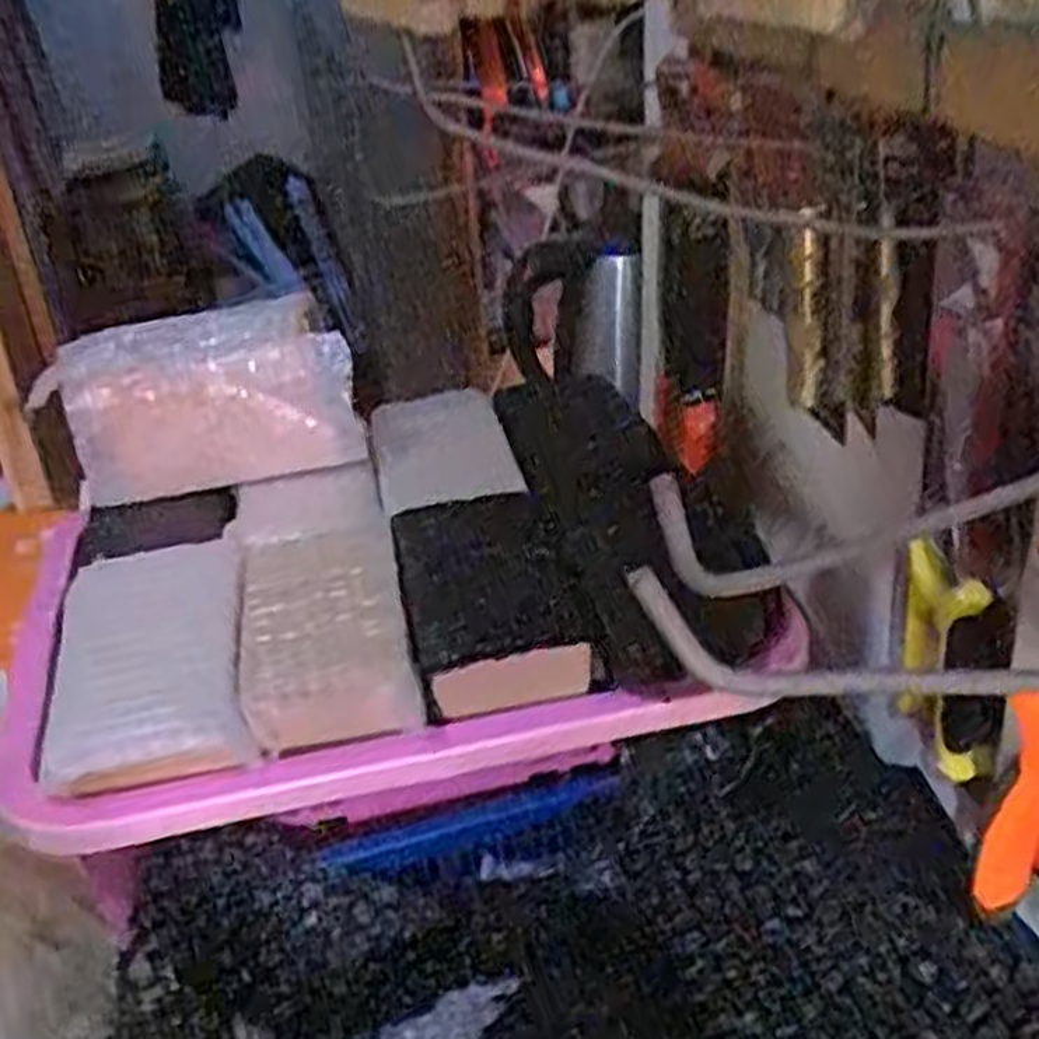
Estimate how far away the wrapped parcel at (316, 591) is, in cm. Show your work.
Opposite edges: (292, 475), (344, 741)
True span ≈ 14.8 cm
Apparent span = √((344 - 292)² + (741 - 475)²) = 271 px
Focal length ≈ 1090 px
Distance = focal length × true span / apparent span = 1090 × 14.8 / 271 = 59.5 cm
